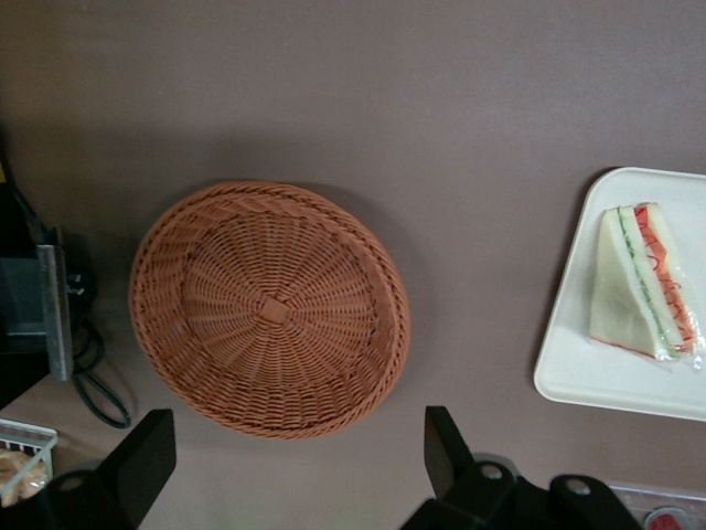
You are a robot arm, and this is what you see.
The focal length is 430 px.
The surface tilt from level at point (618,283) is 55°.
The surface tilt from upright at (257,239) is 88°.
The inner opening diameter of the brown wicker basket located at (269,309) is 10.8in.
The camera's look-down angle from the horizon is 69°.
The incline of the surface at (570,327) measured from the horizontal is 1°.
